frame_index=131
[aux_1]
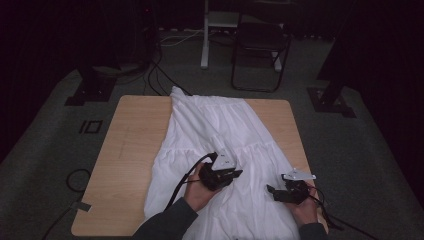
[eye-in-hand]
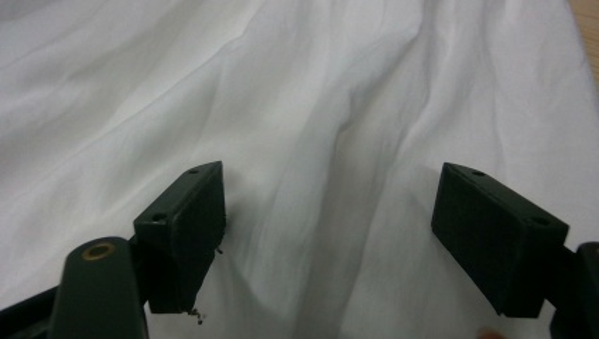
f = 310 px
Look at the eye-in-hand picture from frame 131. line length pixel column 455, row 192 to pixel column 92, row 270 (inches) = 3.6
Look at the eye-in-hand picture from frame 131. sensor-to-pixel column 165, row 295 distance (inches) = 2.8
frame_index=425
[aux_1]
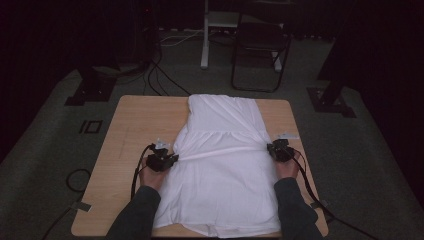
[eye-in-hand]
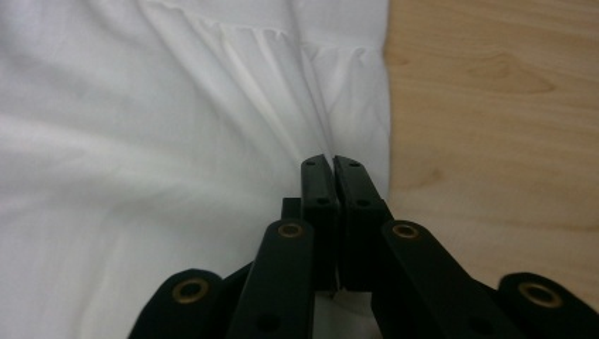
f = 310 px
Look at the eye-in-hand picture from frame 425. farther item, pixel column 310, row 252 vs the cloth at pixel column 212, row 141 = cloth at pixel column 212, row 141
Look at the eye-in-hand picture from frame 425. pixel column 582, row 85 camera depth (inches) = 5.7
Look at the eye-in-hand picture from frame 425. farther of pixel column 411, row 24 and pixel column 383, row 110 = pixel column 411, row 24
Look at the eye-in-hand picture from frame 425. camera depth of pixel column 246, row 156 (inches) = 5.7
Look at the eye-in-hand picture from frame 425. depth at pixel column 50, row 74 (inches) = 6.5
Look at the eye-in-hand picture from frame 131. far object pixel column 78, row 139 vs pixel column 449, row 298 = pixel column 78, row 139
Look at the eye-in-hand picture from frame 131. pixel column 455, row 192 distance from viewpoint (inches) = 3.5
